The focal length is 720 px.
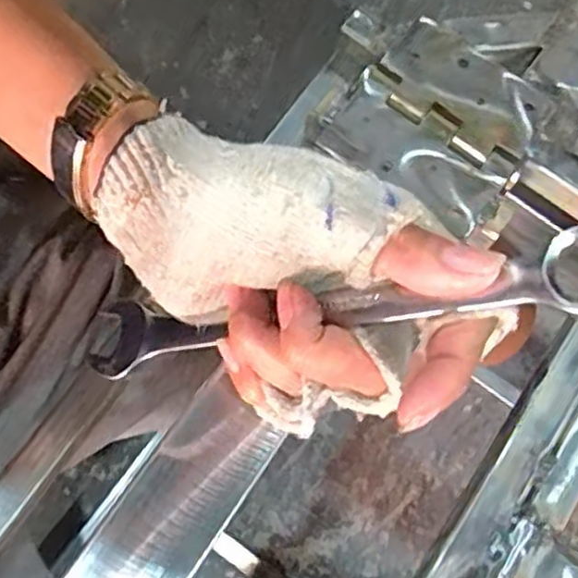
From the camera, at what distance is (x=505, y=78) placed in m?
0.351

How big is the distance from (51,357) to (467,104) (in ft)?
0.858

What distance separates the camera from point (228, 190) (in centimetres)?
22.8

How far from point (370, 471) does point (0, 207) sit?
17.35 inches

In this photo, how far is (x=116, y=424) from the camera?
0.451 meters

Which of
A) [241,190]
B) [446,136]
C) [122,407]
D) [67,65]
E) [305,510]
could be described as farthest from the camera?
[305,510]

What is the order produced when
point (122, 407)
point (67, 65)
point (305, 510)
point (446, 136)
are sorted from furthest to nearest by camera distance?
point (305, 510)
point (122, 407)
point (446, 136)
point (67, 65)

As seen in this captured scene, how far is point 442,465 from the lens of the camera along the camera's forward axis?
70.4 centimetres

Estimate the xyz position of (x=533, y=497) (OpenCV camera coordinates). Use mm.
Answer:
(100, 85, 290)

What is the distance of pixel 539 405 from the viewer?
0.303 metres

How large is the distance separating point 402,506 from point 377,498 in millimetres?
25

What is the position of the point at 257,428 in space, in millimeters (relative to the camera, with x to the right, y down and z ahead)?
(-12, 56, 287)

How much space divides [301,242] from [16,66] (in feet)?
0.515

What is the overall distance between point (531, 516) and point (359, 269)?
143mm

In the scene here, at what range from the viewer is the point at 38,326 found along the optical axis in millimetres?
408

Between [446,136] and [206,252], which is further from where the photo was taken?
[446,136]

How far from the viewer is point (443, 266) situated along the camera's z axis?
21.6 centimetres

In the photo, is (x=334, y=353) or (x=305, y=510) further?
(x=305, y=510)

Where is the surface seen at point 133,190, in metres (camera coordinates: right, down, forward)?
(-0.054, -0.034, 0.255)

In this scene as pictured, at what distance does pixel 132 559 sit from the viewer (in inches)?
10.57

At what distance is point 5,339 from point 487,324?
0.944ft

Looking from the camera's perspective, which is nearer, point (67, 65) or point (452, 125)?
point (67, 65)

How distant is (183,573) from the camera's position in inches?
10.62
